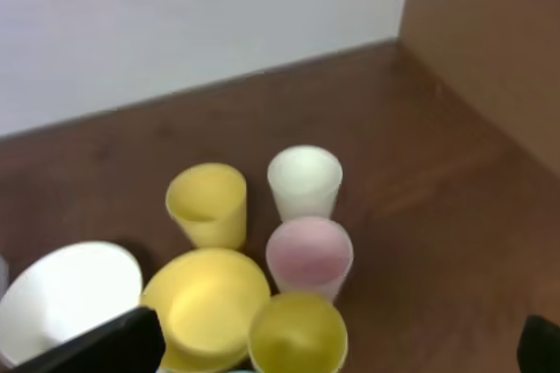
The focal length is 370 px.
- Listing the yellow plastic cup at [206, 191] and the pink cup at [308, 246] by position from left to right, someone accidentally reversed the order. Which ended up first, the pink cup at [308, 246] or the yellow plastic cup at [206, 191]?
= the pink cup
- Someone facing the camera is told to glance toward the white bowl at [76, 289]. With 12 o'clock straight ahead, should they glance nearer 9 o'clock or 3 o'clock?
= 3 o'clock
